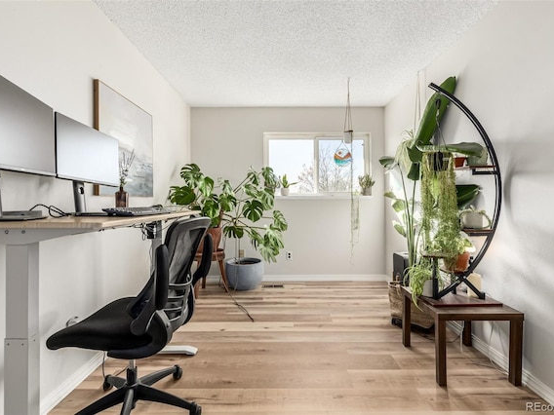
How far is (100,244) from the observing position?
2.09 meters

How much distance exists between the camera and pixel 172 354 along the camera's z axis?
7.13 ft

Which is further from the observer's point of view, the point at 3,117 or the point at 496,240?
the point at 496,240

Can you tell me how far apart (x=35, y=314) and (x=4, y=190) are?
62cm

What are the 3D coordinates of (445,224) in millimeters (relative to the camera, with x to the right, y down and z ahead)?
(1025, 104, 1905)

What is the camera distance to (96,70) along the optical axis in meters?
2.05

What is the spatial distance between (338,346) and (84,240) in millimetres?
1861

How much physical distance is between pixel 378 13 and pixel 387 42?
0.43 meters

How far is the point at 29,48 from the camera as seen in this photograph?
1.50 metres

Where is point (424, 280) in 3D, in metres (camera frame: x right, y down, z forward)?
(0.96, 0.47, 2.04)

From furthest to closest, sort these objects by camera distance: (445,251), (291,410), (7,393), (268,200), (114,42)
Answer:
(268,200) > (114,42) > (445,251) > (291,410) > (7,393)

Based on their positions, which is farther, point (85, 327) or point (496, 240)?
point (496, 240)

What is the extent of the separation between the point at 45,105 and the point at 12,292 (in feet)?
2.71

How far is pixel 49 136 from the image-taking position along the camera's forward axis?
4.61 ft

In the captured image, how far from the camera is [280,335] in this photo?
2483mm

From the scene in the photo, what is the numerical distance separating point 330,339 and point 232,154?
267 cm

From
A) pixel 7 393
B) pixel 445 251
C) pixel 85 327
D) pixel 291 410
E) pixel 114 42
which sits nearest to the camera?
pixel 7 393

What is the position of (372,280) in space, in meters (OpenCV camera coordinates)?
(1.27, 0.97, 4.17)

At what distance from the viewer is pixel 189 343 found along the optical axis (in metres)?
2.35

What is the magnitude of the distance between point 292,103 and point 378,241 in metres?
2.14

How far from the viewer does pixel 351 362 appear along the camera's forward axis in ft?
6.74

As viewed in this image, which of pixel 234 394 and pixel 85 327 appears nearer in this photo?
pixel 85 327

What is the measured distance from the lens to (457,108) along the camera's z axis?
8.08 feet
